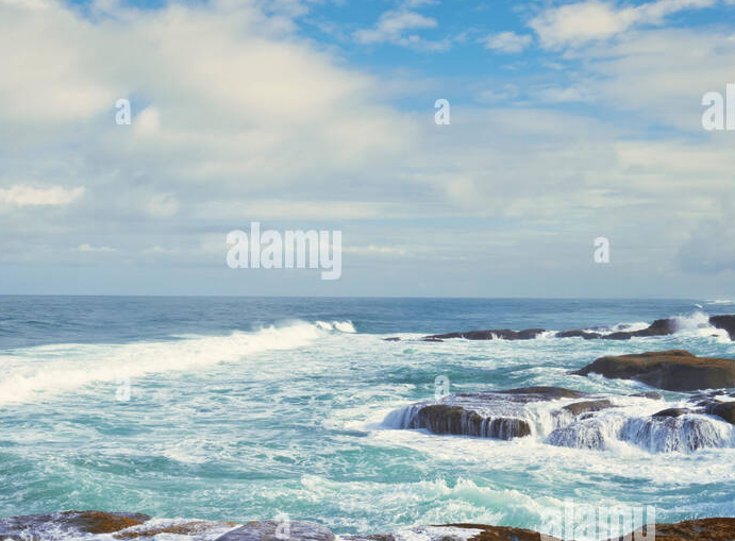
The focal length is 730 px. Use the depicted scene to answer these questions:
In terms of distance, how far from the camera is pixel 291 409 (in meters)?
25.6

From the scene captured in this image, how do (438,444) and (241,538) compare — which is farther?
(438,444)

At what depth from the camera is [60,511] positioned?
1270cm

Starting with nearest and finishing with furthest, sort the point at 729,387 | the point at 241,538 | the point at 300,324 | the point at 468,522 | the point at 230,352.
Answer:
1. the point at 241,538
2. the point at 468,522
3. the point at 729,387
4. the point at 230,352
5. the point at 300,324

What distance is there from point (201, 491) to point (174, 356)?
2941 cm

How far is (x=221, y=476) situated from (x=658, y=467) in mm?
10341

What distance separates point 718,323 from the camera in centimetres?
5339

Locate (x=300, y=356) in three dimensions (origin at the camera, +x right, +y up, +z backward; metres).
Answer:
(-4.29, -5.47, -45.81)

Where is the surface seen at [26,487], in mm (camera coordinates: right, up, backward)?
(-7325, -4670, -14871)

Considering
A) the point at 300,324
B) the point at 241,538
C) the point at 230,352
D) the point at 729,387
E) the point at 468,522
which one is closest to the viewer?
the point at 241,538

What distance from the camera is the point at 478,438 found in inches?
815

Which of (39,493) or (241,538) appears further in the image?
(39,493)

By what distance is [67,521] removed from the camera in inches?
451

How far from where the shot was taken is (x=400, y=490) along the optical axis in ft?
50.0

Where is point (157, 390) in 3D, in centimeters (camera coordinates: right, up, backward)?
(-889, -512, -3012)

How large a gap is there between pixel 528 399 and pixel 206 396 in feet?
41.6

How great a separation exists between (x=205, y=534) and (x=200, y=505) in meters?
3.45

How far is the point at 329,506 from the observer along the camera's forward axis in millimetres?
14009

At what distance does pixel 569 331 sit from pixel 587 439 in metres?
40.3

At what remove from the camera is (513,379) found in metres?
32.7

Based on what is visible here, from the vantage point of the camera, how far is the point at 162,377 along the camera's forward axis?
1354 inches

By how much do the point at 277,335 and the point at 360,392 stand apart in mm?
32266

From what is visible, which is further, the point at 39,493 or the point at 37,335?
the point at 37,335
